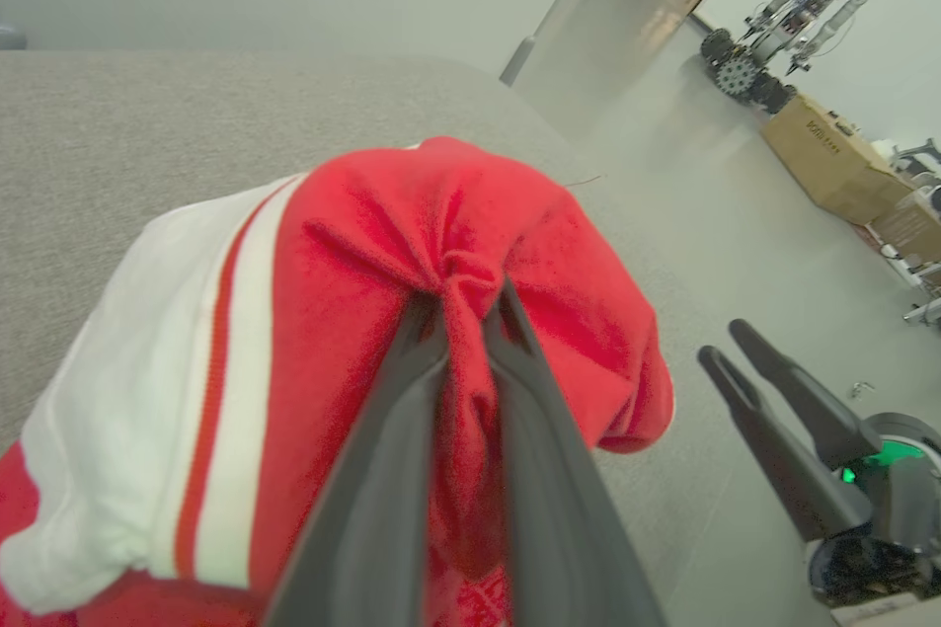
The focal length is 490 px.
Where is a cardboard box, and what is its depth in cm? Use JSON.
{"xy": [848, 181], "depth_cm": 196.7}
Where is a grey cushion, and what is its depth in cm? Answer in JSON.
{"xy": [5, 156], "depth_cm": 20.9}
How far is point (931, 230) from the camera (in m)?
2.082
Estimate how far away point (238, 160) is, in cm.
27.8
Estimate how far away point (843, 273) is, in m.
1.780
